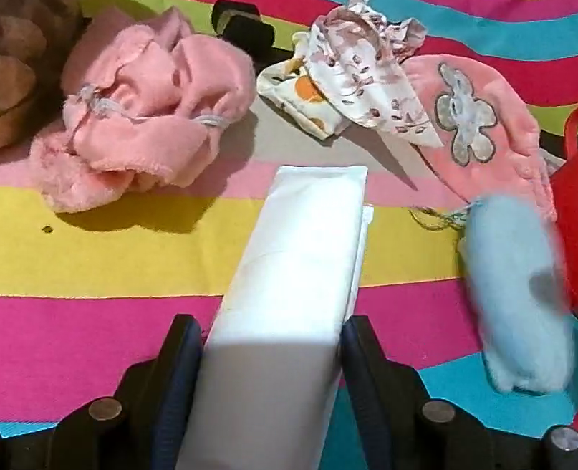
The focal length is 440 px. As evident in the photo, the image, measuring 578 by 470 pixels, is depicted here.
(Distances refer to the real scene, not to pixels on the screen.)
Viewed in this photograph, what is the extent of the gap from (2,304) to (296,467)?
104 millimetres

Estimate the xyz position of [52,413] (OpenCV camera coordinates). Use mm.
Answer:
(-71, 56, 114)

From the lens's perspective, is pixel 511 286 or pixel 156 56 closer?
pixel 156 56

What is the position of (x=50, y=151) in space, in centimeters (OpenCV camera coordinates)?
(-8.6, -2.9, 14.1)

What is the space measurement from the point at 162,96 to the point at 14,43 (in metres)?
0.056

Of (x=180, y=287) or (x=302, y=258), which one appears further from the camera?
(x=180, y=287)

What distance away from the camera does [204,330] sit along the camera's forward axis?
0.500 ft

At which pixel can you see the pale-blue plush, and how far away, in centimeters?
(517, 295), 19.8 centimeters

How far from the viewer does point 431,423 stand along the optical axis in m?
0.075

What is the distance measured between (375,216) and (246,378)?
0.447 ft

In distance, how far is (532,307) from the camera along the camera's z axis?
0.198 m

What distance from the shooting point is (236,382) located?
10.5cm

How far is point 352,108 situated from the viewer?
0.225 meters

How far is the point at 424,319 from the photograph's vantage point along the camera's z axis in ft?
0.655

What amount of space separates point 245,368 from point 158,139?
7.3 centimetres

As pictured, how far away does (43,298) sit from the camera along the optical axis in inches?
5.15

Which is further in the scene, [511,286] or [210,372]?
[511,286]

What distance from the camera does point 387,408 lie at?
83 millimetres
